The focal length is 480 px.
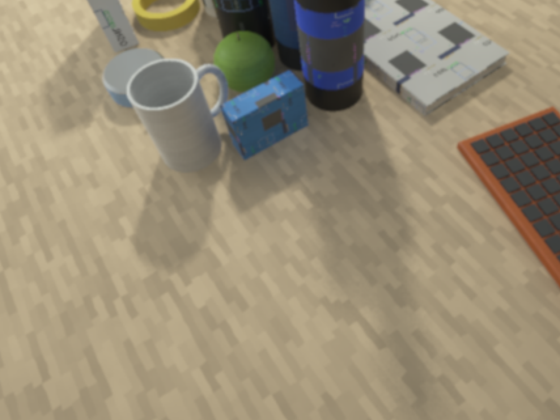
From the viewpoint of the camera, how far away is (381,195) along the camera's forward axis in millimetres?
529

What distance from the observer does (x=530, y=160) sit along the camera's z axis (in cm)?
50.7

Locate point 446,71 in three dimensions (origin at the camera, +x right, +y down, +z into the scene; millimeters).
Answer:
(212, -176, 584)

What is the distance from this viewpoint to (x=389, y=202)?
524 millimetres

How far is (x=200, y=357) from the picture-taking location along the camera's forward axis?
469mm

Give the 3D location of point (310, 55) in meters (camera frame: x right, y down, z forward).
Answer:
(0.035, -0.175, 0.531)

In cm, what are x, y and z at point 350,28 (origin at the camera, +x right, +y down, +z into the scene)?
(7.4, -19.3, 49.1)

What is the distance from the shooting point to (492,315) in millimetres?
449

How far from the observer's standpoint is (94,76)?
0.686 m

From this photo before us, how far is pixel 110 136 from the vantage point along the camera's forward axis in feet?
2.049

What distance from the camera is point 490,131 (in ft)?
1.759

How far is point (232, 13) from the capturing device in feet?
1.963
